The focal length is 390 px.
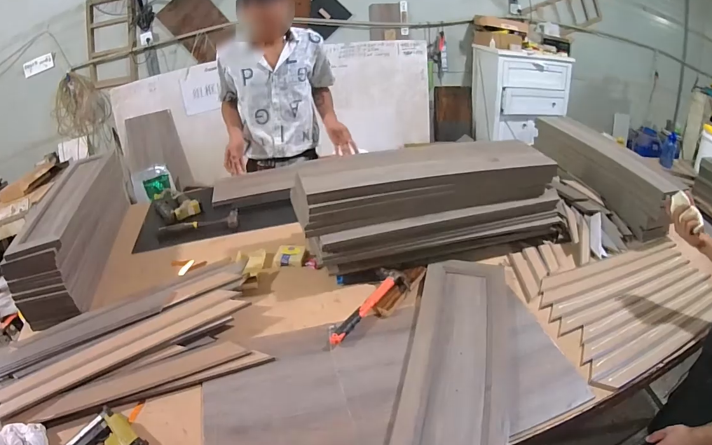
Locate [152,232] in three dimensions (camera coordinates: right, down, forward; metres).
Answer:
(-0.657, 0.017, 1.149)

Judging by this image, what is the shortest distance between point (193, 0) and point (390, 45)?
1384 millimetres

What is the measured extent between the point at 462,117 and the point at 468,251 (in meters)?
2.26

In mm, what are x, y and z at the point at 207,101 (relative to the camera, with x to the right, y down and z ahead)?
(-989, -843, 2443)

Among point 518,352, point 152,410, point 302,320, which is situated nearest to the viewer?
point 152,410

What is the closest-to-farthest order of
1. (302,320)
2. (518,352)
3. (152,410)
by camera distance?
1. (152,410)
2. (518,352)
3. (302,320)

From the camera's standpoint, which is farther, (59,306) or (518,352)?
(59,306)

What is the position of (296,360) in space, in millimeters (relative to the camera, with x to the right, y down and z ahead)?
(-114, 264, 712)

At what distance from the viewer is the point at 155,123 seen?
2.42 metres

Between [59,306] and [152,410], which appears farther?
[59,306]

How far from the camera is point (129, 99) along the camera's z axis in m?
2.32

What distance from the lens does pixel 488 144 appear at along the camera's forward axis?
1.03 meters

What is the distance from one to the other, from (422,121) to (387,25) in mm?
792

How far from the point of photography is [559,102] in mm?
2594

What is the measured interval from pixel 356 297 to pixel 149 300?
48.0 cm

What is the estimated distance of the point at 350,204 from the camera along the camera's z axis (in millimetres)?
829

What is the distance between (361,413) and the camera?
0.62 meters

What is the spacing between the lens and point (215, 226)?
1.15m

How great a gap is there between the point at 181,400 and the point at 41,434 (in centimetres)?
31.2

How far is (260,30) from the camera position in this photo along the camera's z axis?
4.131 ft

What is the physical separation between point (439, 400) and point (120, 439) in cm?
56.8

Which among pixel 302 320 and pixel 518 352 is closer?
pixel 518 352

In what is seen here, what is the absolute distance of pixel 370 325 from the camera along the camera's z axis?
0.80 m
